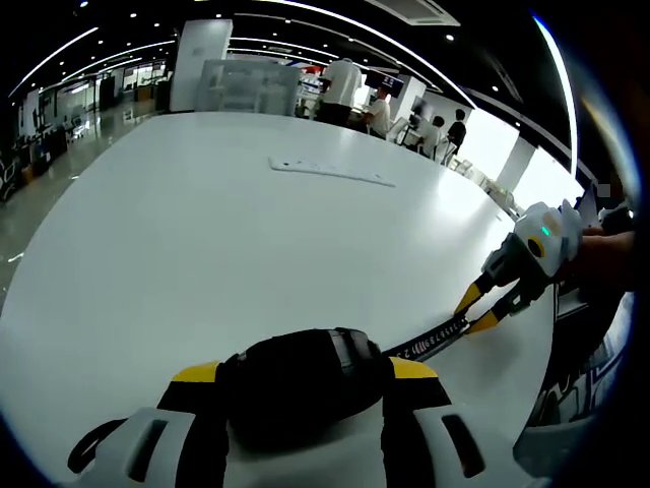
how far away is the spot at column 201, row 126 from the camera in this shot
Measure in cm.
Depth: 45 cm.
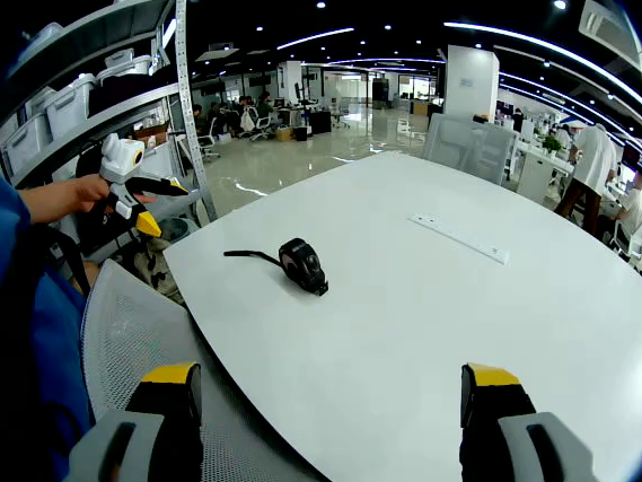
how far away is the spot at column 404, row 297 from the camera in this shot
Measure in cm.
Depth: 41 cm.
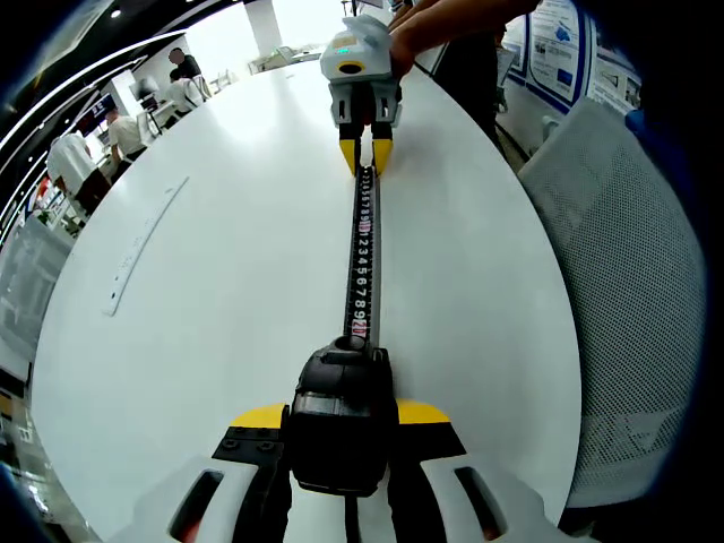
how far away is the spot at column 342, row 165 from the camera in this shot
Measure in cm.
Depth: 29 cm.
